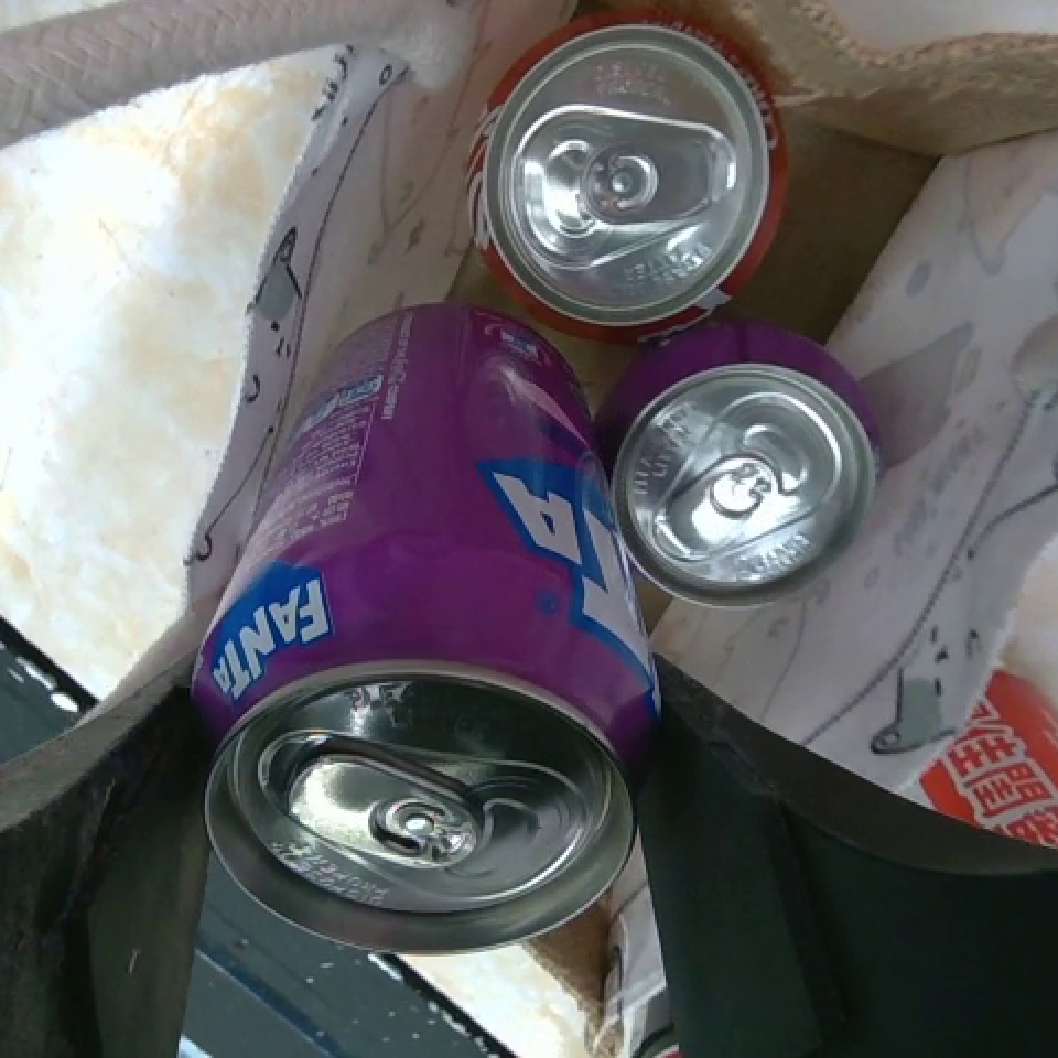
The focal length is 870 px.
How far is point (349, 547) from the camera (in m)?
0.10
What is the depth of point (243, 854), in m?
0.11
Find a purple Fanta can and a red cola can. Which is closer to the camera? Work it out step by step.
Purple Fanta can: pixel (424, 688), depth ≈ 9.5 cm
Red cola can: pixel (629, 155), depth ≈ 16.2 cm
Compare the depths: 9.5 < 16.2
Closer to the camera: purple Fanta can
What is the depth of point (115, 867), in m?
0.09
